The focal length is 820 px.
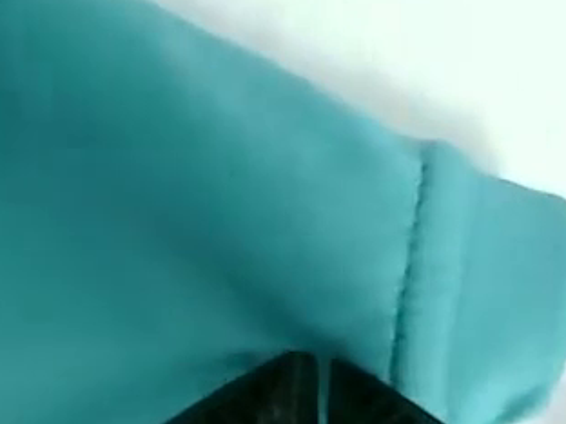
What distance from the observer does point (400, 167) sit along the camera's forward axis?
13.1 cm

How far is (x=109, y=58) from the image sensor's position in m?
0.127

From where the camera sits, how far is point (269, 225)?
0.427 ft

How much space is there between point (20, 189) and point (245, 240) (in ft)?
0.117

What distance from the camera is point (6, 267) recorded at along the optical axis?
13.5cm

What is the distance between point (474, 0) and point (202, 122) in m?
0.053

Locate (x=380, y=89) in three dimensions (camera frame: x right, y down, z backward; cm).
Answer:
(1.7, -2.1, -14.3)

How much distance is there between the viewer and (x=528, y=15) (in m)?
0.143

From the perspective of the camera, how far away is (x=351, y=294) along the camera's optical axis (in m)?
0.132

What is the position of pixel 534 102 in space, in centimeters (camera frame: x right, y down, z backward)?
(4.5, -2.0, -14.4)

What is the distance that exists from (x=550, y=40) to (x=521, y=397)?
6.3 centimetres

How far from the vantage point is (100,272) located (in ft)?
0.442

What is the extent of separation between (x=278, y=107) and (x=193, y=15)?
0.99 inches

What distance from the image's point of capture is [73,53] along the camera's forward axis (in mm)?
127

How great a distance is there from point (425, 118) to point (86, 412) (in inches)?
2.99

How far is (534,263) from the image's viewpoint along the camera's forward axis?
0.445ft

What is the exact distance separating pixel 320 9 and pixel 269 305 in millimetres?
51

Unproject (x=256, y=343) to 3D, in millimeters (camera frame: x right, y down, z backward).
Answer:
(-4, 22, -136)
